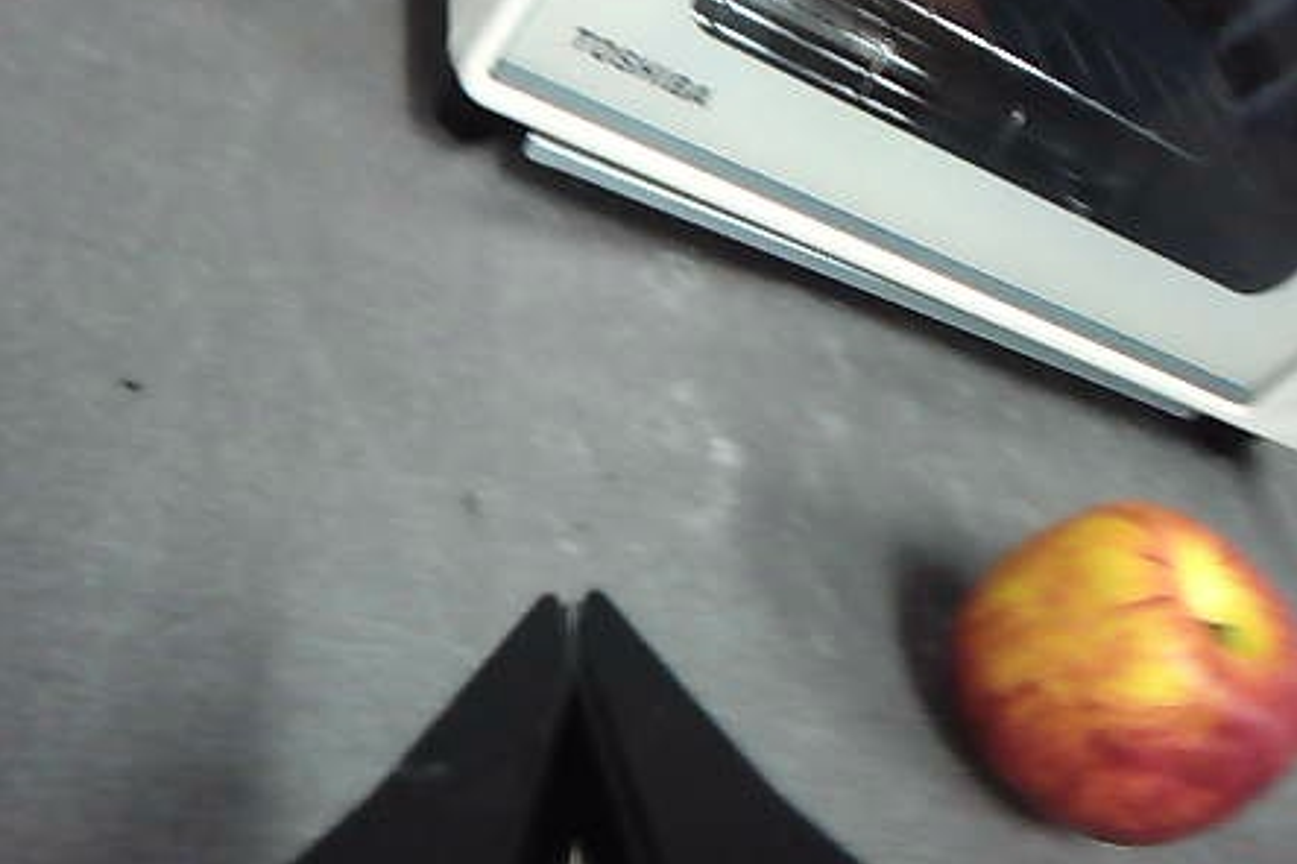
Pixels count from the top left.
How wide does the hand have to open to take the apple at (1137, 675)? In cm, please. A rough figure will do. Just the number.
8
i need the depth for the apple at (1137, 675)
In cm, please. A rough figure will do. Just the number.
28
